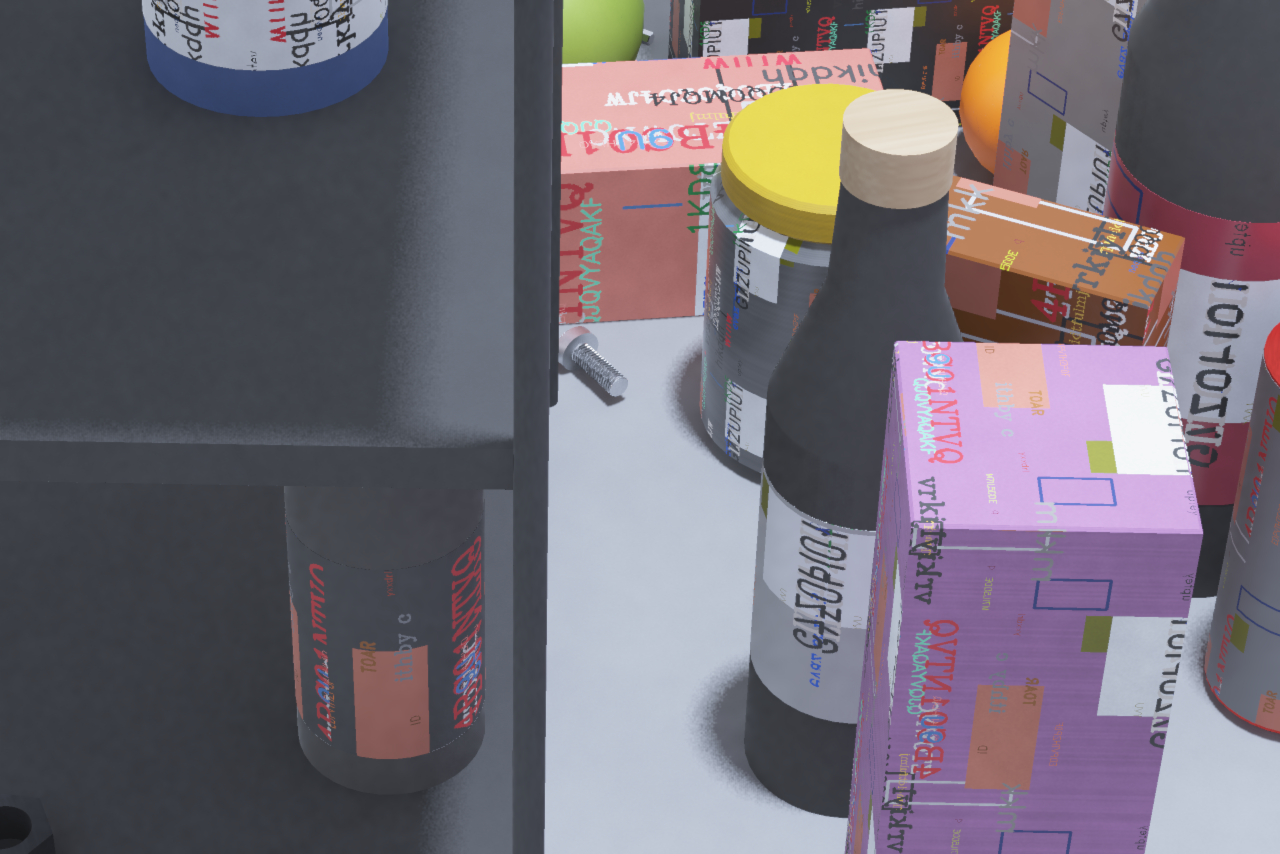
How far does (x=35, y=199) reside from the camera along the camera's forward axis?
2.789 feet

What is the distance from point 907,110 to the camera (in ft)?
2.812

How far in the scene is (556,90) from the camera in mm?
1038

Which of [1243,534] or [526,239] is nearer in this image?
[526,239]

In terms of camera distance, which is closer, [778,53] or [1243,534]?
[1243,534]

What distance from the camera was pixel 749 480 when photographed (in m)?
1.095

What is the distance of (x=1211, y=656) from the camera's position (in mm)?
1015

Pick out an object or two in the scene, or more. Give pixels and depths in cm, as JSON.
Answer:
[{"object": "bolt", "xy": [588, 359], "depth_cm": 112.6}]

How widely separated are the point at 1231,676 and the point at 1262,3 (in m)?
0.211

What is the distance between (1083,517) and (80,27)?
32.7 centimetres

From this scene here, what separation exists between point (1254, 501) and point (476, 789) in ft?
0.800

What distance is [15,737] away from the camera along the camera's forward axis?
0.978 m

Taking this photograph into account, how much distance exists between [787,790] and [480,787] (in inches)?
3.62

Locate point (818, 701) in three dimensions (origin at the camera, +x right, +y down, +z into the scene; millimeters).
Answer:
(52, 79, 950)

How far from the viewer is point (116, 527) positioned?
1050 mm

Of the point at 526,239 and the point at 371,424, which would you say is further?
the point at 371,424

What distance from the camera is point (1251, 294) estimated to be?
977 millimetres

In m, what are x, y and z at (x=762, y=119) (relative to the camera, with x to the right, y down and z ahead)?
(0.039, -0.099, 1.054)
